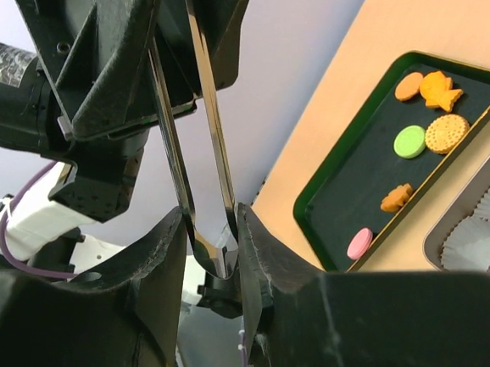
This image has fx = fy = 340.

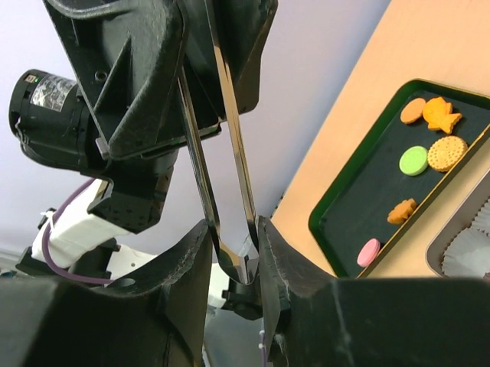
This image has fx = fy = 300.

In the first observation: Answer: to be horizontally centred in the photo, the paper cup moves left.
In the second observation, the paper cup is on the right.
